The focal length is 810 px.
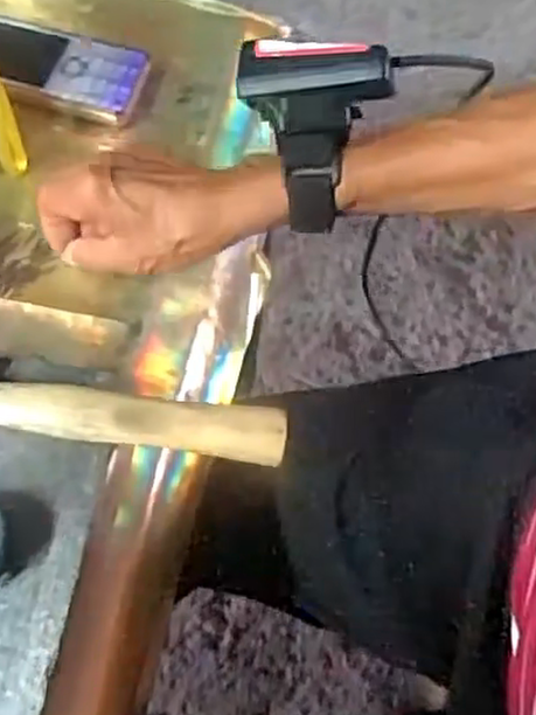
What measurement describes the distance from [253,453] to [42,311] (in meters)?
0.161

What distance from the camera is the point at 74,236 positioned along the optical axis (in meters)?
0.437

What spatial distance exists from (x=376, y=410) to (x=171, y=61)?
25.7cm

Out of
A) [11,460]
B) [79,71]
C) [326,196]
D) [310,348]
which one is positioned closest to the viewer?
[11,460]

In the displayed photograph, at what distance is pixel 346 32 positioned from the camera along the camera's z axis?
132.7cm

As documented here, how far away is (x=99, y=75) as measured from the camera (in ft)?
1.612

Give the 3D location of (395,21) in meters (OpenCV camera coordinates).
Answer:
(0.204, -0.545, 1.331)

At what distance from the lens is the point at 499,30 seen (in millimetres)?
1359

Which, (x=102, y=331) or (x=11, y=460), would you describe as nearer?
(x=11, y=460)

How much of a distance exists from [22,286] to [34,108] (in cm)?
12.6

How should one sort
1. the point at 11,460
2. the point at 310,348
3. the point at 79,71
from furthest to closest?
1. the point at 310,348
2. the point at 79,71
3. the point at 11,460

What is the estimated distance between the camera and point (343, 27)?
1.312 m

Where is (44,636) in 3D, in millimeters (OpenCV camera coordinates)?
(-85, 106, 303)

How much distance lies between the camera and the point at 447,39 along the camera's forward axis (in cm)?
134.4

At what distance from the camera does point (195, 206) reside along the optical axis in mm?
387

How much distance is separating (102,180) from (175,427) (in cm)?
13.6

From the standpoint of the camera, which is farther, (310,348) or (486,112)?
(310,348)

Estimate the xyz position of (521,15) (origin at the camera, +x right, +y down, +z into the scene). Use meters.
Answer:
(0.413, -0.562, 1.366)

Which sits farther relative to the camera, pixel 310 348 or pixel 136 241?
pixel 310 348

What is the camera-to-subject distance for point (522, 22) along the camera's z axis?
4.467 feet

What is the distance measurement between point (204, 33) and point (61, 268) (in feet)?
0.658

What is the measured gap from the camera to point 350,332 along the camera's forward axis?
105.6 cm

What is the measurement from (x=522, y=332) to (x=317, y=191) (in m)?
0.768
